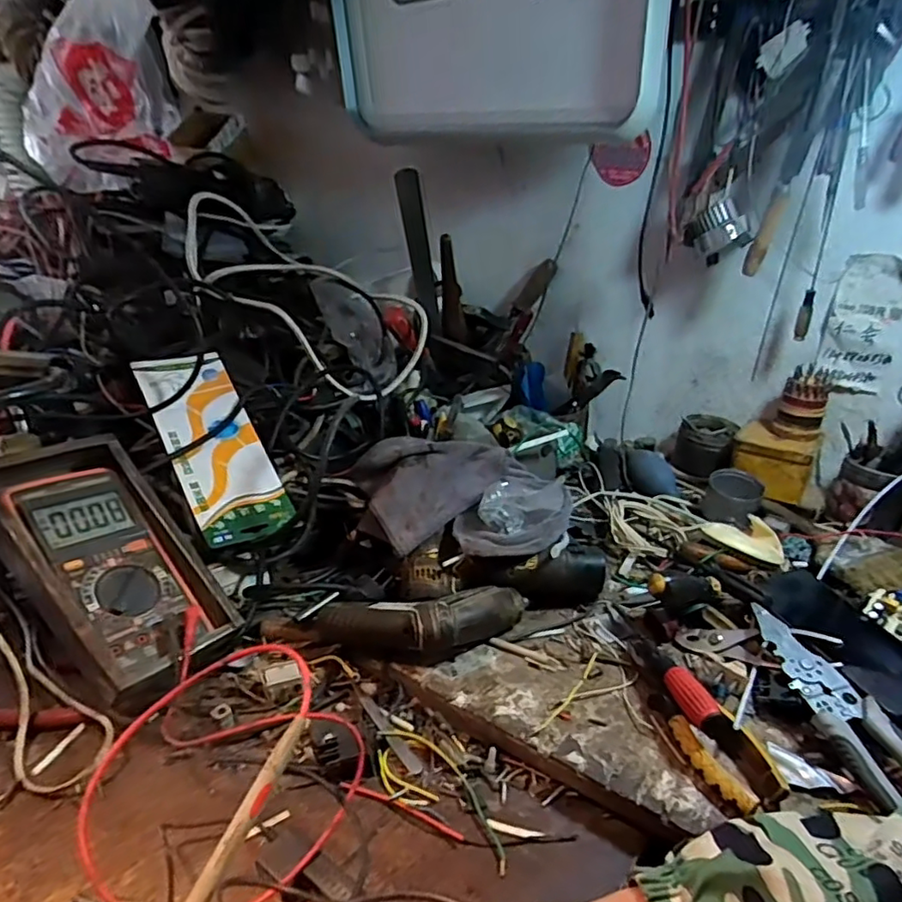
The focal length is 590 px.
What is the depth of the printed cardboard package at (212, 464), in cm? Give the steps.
Edges: (165, 360), (255, 544)
True size ≈ 21.6 cm
Size in pixels = √((255 − 165)² + (544 − 360)²) = 205 px
Distance = focal length × true size ÷ size in pixels = 590 × 21.6 ÷ 205 = 62.2 cm
